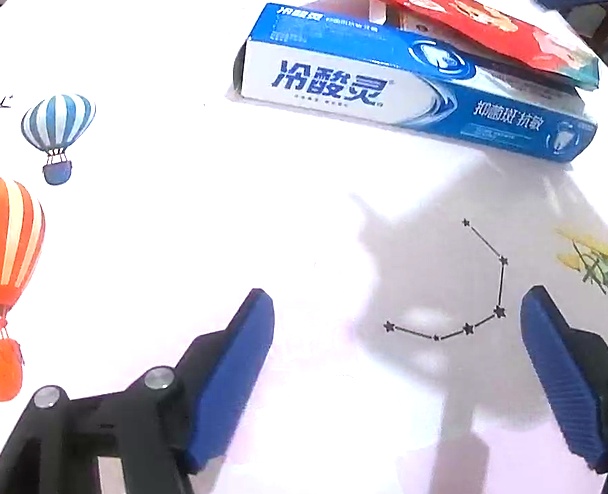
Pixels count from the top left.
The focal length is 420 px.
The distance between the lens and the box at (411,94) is 19.3 centimetres.
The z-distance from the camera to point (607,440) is 5.6 centimetres.
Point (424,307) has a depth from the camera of 15.4 centimetres.
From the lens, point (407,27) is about 21.1 centimetres away.
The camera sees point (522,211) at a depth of 19.0 centimetres.
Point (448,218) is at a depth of 18.1 centimetres.
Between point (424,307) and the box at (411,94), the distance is 10.5 centimetres.
